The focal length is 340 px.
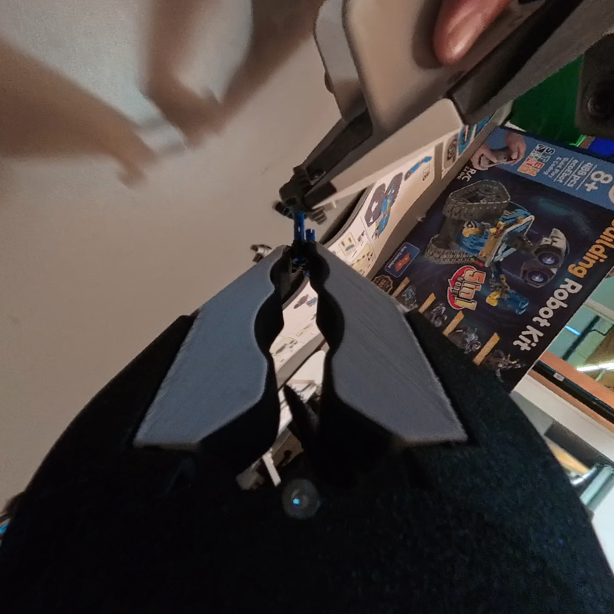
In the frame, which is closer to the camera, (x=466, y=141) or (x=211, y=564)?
(x=211, y=564)

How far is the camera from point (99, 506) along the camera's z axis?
56 mm

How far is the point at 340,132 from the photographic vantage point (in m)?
0.159

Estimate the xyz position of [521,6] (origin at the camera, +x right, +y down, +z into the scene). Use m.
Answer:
(0.073, -0.102, 0.108)

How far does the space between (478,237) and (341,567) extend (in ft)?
1.603

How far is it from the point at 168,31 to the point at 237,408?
0.469 ft

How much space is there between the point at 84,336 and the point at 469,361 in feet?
0.631

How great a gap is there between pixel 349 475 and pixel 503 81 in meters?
0.135

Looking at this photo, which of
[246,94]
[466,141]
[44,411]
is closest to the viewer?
[246,94]

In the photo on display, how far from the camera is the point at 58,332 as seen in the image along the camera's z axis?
0.571 ft

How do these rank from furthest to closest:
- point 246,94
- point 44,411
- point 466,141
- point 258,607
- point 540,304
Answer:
point 466,141 > point 540,304 > point 44,411 > point 246,94 > point 258,607

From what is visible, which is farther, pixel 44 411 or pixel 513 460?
pixel 44 411

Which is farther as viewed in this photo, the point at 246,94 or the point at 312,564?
the point at 246,94

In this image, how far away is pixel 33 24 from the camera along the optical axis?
0.320 ft

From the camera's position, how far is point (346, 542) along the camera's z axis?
0.162 ft

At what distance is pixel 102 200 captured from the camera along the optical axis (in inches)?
5.80

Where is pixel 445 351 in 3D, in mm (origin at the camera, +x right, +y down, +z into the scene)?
(34, 10, 84)

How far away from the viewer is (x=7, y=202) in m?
0.123

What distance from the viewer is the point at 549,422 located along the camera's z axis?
3.390 m

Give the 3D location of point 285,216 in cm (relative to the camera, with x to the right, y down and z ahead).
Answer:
(-1.6, -7.0, 25.1)

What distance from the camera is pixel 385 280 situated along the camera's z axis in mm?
496

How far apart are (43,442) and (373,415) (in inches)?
9.37

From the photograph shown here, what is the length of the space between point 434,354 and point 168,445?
6.1 cm
